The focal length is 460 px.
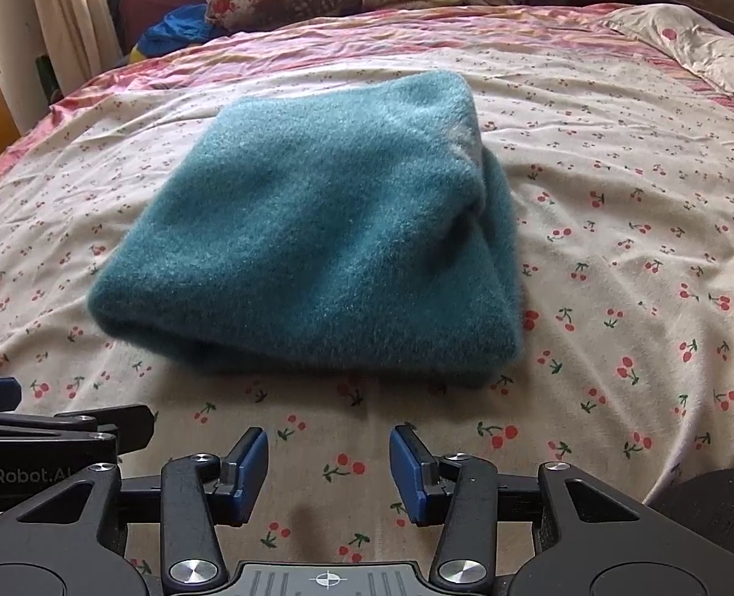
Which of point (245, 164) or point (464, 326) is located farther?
point (245, 164)

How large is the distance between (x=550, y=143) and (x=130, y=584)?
43.1cm

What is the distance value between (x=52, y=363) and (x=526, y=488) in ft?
0.989

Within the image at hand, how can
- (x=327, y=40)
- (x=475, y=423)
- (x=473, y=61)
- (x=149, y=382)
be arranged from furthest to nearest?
(x=327, y=40), (x=473, y=61), (x=149, y=382), (x=475, y=423)

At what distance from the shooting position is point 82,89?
3.548 ft

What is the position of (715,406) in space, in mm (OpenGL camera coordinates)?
(187, -53, -187)

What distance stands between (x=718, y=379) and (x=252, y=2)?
72.96 inches

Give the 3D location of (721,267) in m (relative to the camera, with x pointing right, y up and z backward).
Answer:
(0.255, 0.026, -0.256)

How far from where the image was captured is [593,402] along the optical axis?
0.201 meters

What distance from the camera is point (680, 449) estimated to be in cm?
17.7

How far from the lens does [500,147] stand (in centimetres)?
36.1

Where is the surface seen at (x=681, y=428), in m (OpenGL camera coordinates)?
(0.161, -0.062, -0.186)

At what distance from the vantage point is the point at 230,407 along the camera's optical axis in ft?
0.708

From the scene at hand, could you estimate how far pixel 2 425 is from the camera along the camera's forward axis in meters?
0.097

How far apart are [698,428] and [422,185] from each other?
0.609 feet

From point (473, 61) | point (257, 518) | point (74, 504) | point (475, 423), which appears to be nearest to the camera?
point (74, 504)

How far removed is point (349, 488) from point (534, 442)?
3.34 inches

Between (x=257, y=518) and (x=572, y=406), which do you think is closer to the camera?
(x=257, y=518)

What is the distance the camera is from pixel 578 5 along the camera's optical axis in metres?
1.222

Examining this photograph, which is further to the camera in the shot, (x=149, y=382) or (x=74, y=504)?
(x=149, y=382)

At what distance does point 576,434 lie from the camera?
0.628 feet

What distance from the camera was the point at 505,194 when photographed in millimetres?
256

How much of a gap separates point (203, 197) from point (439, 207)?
124mm
